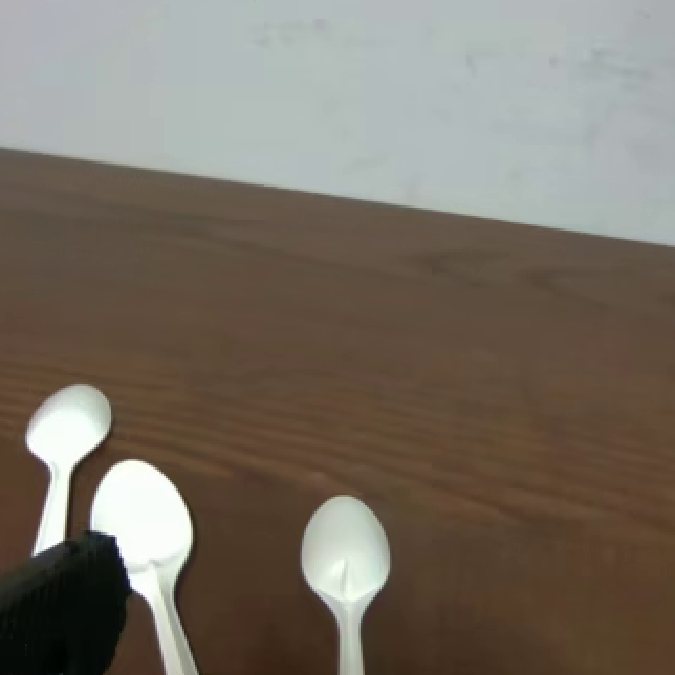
* **hand lateral shift for the white plastic spoon at column 70, row 422:** Left 18.1 cm
